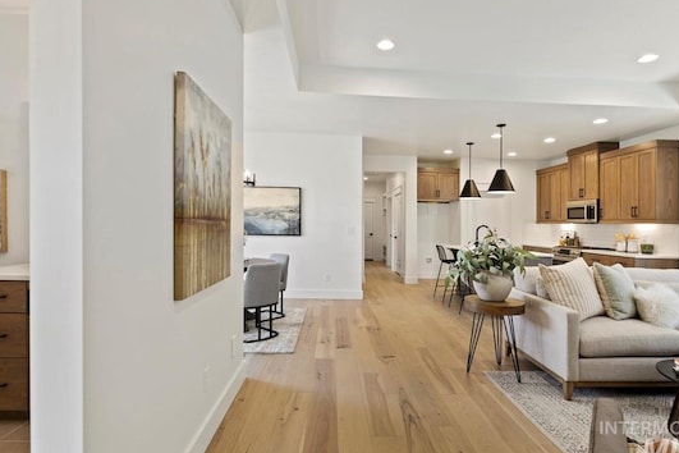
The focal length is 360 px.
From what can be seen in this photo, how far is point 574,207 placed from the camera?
6293 mm

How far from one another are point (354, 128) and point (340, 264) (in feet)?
7.10

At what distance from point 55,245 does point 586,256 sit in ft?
22.0

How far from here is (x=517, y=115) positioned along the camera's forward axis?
4533 millimetres

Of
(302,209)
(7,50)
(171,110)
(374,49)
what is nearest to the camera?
(171,110)

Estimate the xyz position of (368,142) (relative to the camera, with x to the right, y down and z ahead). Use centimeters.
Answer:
(52, -146, 623)

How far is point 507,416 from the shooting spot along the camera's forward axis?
227 centimetres

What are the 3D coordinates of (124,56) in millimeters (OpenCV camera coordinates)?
(-706, -558, 1193)

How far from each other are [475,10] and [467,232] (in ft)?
18.0

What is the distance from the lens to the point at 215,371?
215cm

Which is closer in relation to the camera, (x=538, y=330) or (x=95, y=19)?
(x=95, y=19)

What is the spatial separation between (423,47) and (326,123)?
197cm

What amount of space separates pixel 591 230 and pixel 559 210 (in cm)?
64

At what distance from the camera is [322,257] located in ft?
19.3

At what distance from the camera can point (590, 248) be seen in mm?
6199

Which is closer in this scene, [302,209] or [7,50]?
[7,50]

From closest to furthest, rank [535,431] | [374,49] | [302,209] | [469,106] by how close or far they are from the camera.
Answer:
[535,431], [374,49], [469,106], [302,209]

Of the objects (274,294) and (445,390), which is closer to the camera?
(445,390)

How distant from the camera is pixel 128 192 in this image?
4.04ft

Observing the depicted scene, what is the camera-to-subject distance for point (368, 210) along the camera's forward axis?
37.7 feet

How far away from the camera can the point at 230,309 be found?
247 cm

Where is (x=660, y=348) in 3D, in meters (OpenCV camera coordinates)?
(2.24, 0.85, 2.43)

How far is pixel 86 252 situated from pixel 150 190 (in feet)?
1.43
